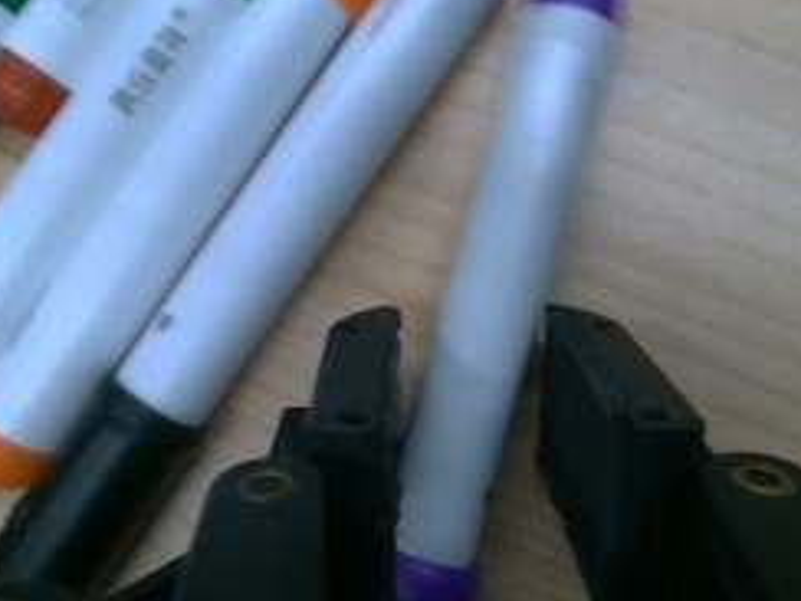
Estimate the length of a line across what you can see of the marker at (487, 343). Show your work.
Physical size ≈ 1.3 cm
Endpoints: (437, 329), (525, 354)
Apparent size = √((525 - 437)² + (354 - 329)²) = 91 px
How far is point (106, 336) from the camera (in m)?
0.104
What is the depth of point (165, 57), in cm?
10.6
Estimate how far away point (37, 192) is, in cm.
10.5
